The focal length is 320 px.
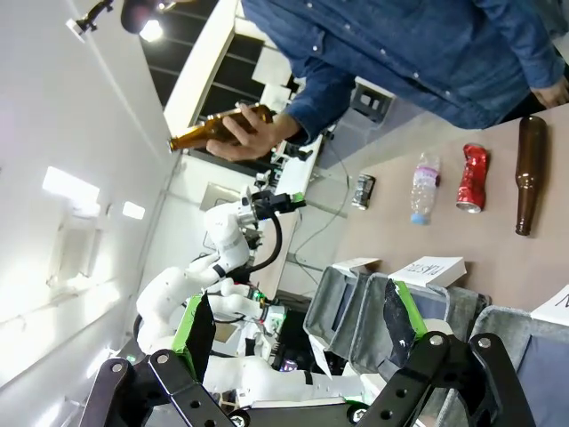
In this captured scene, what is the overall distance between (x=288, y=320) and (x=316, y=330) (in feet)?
3.424

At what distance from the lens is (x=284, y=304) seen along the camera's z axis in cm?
213.5

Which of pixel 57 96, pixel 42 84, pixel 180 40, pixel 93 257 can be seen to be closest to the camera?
pixel 42 84

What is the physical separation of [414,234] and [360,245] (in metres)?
0.294

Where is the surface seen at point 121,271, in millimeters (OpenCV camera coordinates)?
(-2275, 705, 4110)

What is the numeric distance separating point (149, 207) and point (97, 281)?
1704 mm

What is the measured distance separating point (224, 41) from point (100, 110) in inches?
118.44

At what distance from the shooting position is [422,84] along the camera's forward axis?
2.020 feet

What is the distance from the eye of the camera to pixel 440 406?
43.1 centimetres

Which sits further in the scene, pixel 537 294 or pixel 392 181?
pixel 392 181

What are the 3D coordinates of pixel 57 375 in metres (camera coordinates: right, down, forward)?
(-2.355, 1.602, 2.507)

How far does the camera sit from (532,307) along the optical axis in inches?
14.60

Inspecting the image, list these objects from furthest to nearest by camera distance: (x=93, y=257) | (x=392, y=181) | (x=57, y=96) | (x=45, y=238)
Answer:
(x=93, y=257) > (x=45, y=238) > (x=57, y=96) > (x=392, y=181)

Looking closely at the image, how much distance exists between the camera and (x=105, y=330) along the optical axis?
3.896 meters

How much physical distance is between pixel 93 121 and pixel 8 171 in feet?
3.417

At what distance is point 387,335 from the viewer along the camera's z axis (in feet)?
2.272

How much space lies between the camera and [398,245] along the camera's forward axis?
2.656 feet

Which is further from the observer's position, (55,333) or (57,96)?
(55,333)

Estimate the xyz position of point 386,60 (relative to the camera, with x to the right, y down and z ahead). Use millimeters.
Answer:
(205, -325, 582)

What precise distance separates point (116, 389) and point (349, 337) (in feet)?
2.375

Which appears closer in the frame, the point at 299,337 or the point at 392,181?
the point at 392,181

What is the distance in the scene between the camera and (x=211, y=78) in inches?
188.95

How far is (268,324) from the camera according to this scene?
204.5 centimetres
